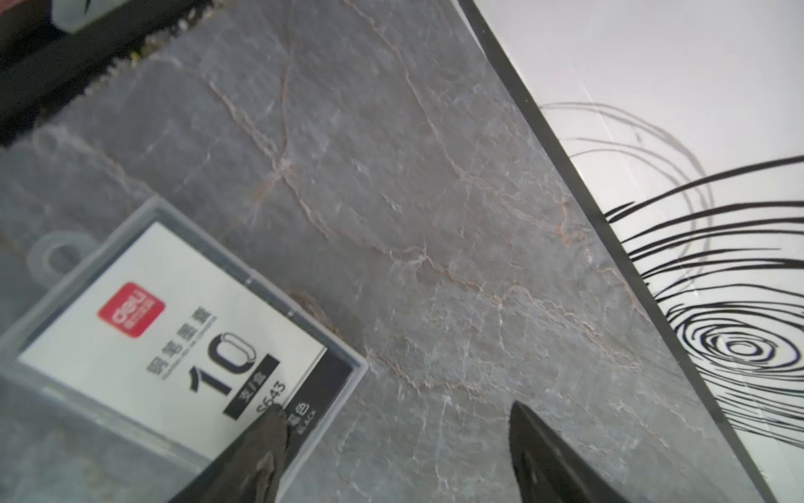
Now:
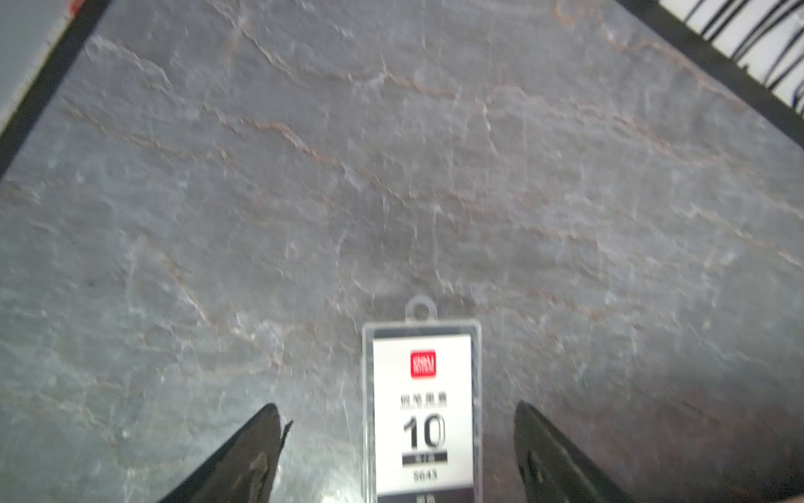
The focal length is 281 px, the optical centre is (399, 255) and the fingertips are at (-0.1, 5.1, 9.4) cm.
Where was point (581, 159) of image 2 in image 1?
[560, 358]
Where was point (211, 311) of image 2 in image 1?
out of view
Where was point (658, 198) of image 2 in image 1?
[602, 394]
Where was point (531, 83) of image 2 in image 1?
[536, 287]
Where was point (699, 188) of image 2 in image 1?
[625, 387]
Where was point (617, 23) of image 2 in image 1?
[595, 250]
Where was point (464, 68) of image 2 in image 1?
[490, 264]
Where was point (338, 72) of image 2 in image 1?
[380, 246]
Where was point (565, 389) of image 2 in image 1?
out of view
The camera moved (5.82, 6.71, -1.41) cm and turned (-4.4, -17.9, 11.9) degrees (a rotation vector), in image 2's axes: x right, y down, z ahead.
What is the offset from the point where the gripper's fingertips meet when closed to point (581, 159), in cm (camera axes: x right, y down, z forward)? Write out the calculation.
Same point in image 1: (560, 358)
Lens distortion: small, but non-square pixels can throw off triangulation
Depth by eye ≈ 14.8 cm
Right of the camera ≈ 9.6 cm
Down from the camera ≈ -4.7 cm
From the fingertips = (right, down, depth) − fingertips = (9.6, -4.7, 14.8) − (-0.1, 5.1, 9.4) = (9.7, -9.8, 5.4) cm
Would the fingertips close on that exact spot? no
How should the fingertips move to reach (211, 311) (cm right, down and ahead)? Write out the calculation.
Same point in image 1: out of view, so can't triangulate
Depth by eye ≈ 13.1 cm
Right of the camera ≈ -8.7 cm
Down from the camera ≈ 2.4 cm
From the fingertips = (right, down, depth) − fingertips = (-8.7, 2.4, 13.1) − (-0.1, 5.1, 9.4) = (-8.6, -2.7, 3.7) cm
Would the fingertips close on that exact spot? no
